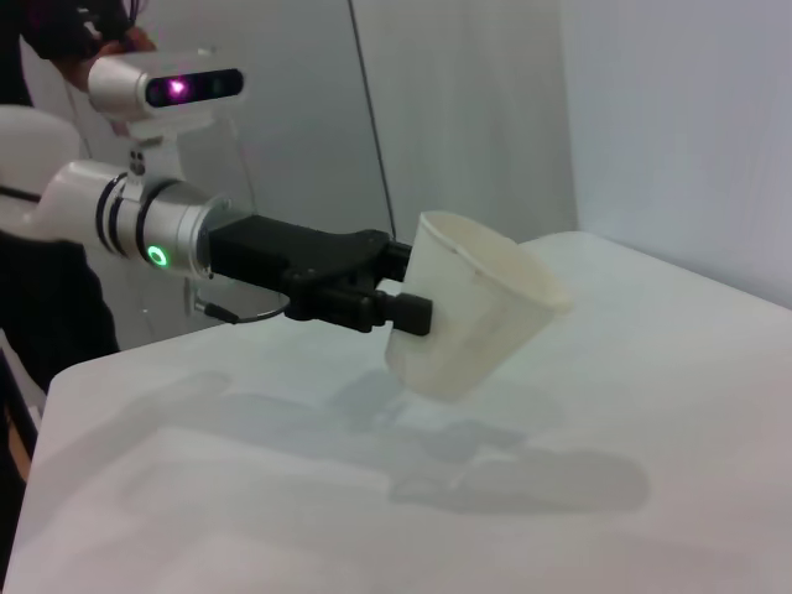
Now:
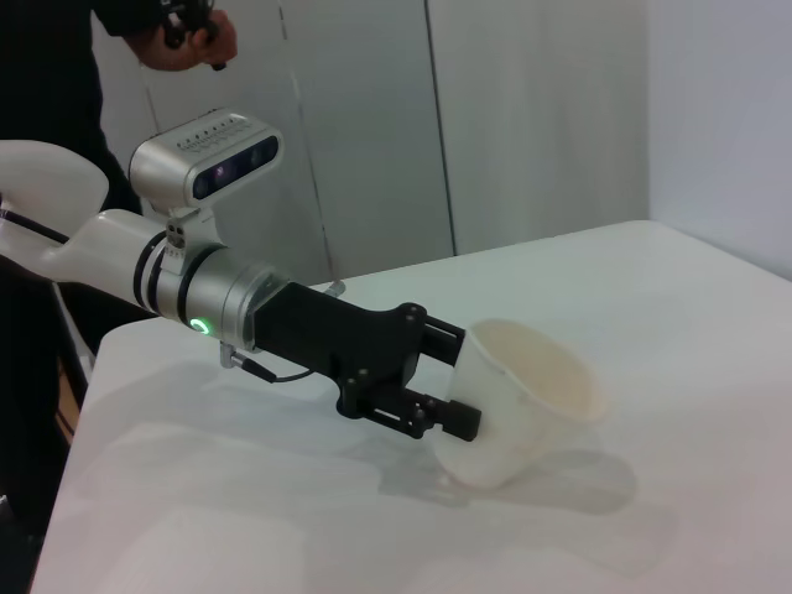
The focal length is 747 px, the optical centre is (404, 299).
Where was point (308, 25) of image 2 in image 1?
[242, 60]
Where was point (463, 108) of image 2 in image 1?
[400, 133]
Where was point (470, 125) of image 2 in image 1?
[408, 149]
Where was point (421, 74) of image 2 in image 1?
[357, 103]
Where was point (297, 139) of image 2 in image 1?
[238, 171]
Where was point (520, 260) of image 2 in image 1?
hidden
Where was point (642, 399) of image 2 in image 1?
[579, 396]
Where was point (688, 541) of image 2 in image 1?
[624, 523]
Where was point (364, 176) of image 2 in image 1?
[307, 204]
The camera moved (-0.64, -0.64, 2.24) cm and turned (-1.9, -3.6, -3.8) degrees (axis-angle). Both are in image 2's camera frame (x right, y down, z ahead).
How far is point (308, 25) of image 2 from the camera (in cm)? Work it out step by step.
In image 1: (242, 60)
Lens distortion: small
Corrected for the turn = (242, 60) rotated by (1.9, 3.6, 3.8) degrees = (306, 26)
Disparity in x = 306 - 308 = -2 px, too small to triangulate
Depth ≈ 175.7 cm
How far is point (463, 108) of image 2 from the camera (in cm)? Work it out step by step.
In image 1: (400, 133)
Lens distortion: small
Corrected for the turn = (400, 133) rotated by (1.9, 3.6, 3.8) degrees = (459, 108)
Disparity in x = 459 - 463 = -4 px, too small to triangulate
Depth ≈ 171.3 cm
